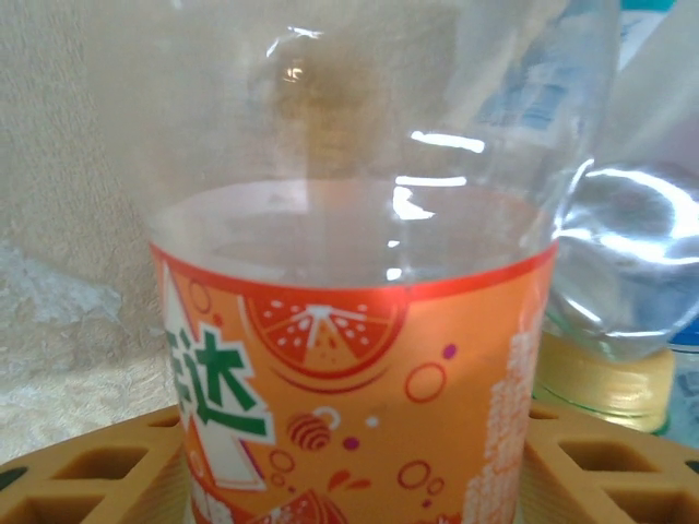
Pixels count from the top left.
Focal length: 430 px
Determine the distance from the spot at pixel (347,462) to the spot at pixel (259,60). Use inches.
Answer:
roughly 3.5in
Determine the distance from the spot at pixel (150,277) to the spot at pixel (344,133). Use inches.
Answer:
roughly 2.4in
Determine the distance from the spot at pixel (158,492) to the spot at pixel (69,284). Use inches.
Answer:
roughly 2.6in
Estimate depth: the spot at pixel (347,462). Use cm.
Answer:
roughly 5.0cm
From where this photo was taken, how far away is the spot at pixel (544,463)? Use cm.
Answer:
roughly 6.3cm
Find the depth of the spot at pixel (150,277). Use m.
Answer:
roughly 0.109m
